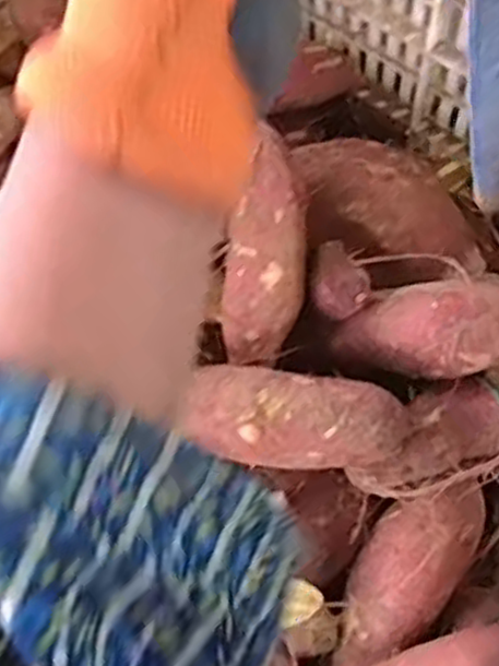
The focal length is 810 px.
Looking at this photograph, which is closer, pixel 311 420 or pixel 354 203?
pixel 311 420

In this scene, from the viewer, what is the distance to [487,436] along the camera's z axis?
0.423 meters

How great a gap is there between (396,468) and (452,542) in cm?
4.5

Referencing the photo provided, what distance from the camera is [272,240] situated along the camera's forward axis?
1.362 feet

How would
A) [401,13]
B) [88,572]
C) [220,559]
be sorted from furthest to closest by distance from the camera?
[401,13] → [220,559] → [88,572]

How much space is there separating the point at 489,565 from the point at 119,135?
1.142 ft

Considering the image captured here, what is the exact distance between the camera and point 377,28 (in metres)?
0.456

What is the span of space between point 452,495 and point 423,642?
72 mm

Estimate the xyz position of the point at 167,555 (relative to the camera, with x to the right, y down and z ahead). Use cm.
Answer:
(-1.6, 4.5, 17.6)

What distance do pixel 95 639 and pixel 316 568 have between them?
258 mm

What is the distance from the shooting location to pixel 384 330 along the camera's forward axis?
1.367 feet

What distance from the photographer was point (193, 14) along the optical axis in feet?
0.523

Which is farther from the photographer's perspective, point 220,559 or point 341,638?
point 341,638

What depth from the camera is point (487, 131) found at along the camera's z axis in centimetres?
33.0

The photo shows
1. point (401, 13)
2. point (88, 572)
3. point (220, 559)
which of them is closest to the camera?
point (88, 572)

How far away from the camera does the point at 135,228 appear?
0.559 feet

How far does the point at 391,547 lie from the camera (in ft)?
1.329

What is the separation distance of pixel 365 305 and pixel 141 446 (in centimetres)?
27.7

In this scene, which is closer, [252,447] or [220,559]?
[220,559]

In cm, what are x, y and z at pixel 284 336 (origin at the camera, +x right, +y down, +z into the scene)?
(2.0, 0.1, 42.6)

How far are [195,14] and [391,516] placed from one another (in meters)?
0.313

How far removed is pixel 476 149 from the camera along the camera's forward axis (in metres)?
0.333

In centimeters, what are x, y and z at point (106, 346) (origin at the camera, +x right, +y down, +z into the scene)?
(-2.8, 0.2, 16.7)
